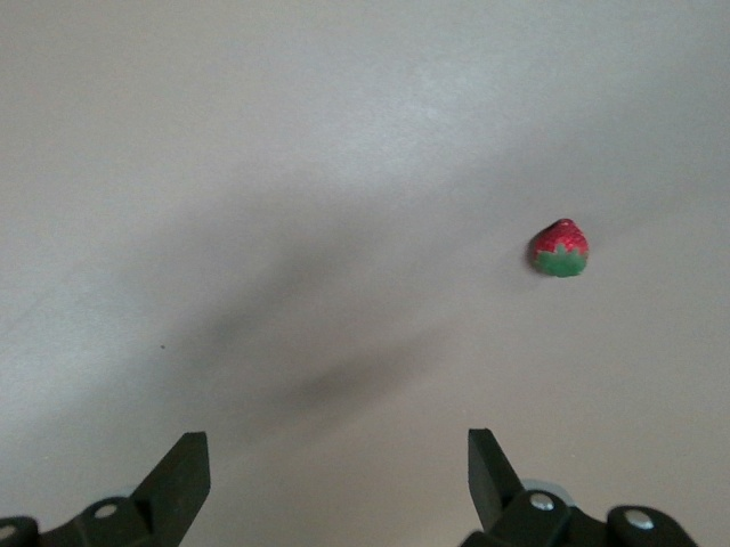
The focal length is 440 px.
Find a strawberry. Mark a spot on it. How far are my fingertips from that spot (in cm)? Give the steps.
Where the fingertips would meet: pixel (338, 435), depth ≈ 16.4 cm
Strawberry: pixel (561, 244), depth ≈ 26.4 cm
Ahead = object depth − fingertip depth = 26.4 − 16.4 = 10.0 cm
Right of the fingertips ≈ 12.7 cm
Down from the fingertips ≈ -7.8 cm
Total distance = √(ahead² + right² + down²) = √(10.0² + 12.7² + (-7.8)²) = 17.9 cm
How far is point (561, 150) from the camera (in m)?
0.27
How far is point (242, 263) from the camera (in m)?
0.28
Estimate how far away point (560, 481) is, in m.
0.33
